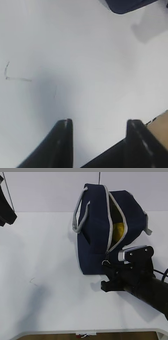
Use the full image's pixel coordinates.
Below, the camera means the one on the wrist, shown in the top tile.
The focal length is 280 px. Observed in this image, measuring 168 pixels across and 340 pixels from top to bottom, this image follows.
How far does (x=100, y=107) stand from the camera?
1.259 feet

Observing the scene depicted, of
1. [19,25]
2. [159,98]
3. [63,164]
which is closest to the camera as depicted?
[63,164]

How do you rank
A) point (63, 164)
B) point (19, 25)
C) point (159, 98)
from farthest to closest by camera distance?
point (159, 98) > point (19, 25) > point (63, 164)

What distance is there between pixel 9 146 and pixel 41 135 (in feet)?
0.134

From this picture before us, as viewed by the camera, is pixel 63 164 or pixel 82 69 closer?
pixel 63 164

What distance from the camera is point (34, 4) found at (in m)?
0.344

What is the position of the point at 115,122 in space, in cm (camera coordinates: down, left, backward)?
(5.4, -4.4, -39.3)

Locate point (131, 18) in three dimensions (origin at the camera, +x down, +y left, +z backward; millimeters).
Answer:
(-94, -68, -390)

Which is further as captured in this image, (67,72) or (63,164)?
(67,72)

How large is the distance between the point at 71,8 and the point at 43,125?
156 mm

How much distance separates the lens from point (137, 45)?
15.57 inches

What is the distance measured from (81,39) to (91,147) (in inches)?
5.84

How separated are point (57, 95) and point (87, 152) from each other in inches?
3.56

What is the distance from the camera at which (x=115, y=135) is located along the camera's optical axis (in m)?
0.394

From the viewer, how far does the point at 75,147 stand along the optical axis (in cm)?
37.6

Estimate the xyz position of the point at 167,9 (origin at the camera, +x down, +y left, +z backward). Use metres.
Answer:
(-0.112, -0.126, -0.408)

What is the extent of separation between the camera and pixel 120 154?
0.399 m

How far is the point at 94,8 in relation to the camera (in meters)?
0.370

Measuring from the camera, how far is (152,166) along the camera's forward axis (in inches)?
3.23

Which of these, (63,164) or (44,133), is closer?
(63,164)

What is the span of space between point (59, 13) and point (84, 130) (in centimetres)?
16.0

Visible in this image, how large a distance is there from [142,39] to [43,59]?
0.487ft

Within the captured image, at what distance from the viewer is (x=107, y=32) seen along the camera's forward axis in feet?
1.243
